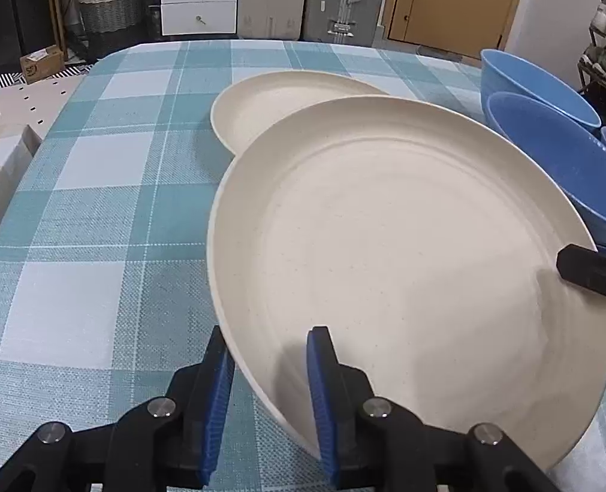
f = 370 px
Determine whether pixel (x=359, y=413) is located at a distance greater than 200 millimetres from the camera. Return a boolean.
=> false
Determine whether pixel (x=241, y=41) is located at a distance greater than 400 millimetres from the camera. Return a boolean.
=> true
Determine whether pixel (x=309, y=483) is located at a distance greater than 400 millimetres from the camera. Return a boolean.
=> false
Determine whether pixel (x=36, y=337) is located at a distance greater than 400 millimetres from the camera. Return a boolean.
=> false
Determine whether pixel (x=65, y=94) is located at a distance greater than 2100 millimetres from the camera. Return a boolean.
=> false
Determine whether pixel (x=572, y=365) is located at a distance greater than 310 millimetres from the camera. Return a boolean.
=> false
